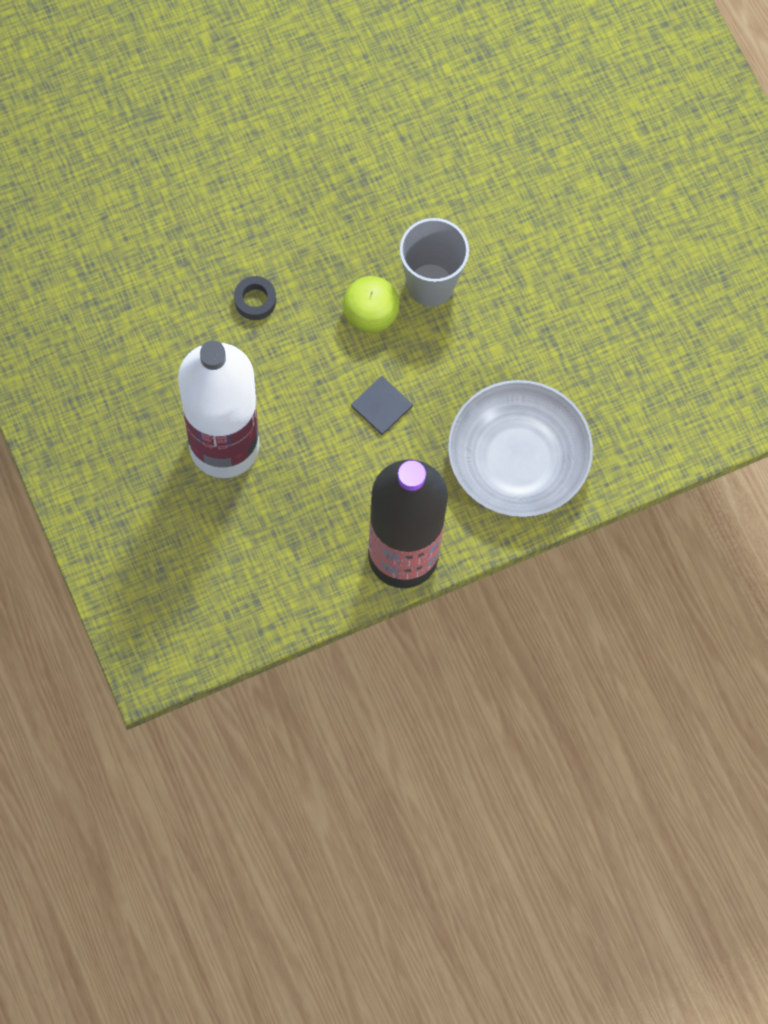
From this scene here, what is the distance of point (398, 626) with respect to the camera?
3682mm

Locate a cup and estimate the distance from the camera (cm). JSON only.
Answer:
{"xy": [433, 260], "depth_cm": 298.3}

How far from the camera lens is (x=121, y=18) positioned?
309.8 centimetres

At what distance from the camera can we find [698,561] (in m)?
3.727

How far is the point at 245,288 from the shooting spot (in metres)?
2.963

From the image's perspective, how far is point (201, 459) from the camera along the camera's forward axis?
285.9cm

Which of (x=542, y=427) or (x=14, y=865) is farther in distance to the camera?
(x=14, y=865)

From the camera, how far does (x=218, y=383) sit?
2649 millimetres

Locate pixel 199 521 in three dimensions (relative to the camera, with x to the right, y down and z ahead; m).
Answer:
(-0.230, 0.012, 2.882)

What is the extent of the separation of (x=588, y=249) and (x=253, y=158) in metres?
0.455

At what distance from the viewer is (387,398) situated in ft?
9.614

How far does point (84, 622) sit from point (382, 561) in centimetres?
37.7

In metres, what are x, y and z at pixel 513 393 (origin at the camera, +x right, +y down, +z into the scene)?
(0.163, -0.150, 2.918)

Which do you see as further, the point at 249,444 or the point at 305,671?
the point at 305,671

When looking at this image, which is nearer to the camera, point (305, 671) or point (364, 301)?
point (364, 301)

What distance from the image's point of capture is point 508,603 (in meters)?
3.698

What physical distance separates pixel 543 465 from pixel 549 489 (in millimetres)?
34

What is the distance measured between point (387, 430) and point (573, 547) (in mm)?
874
